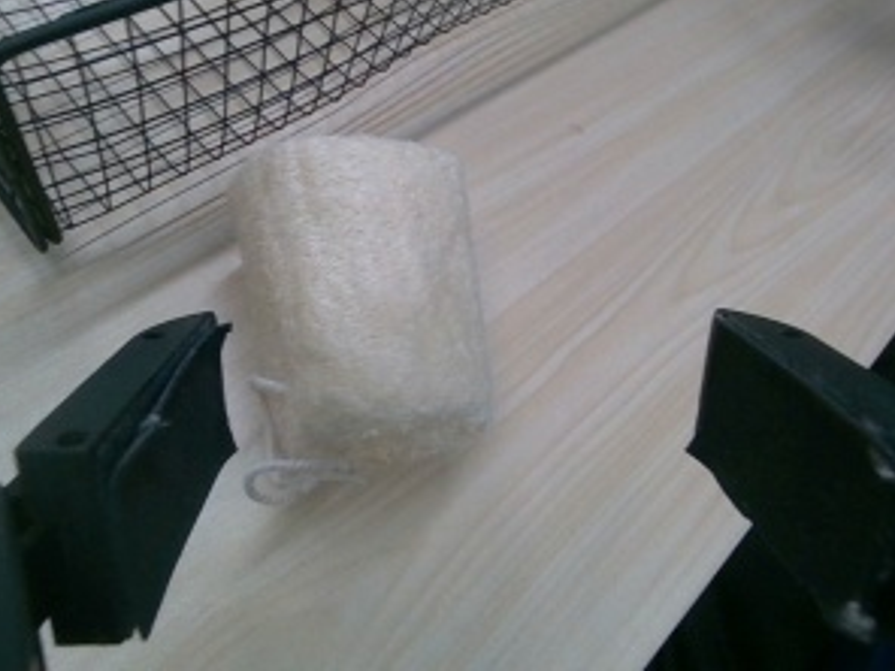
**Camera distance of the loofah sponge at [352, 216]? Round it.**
16 cm.

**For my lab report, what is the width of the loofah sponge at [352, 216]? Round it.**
6 cm.

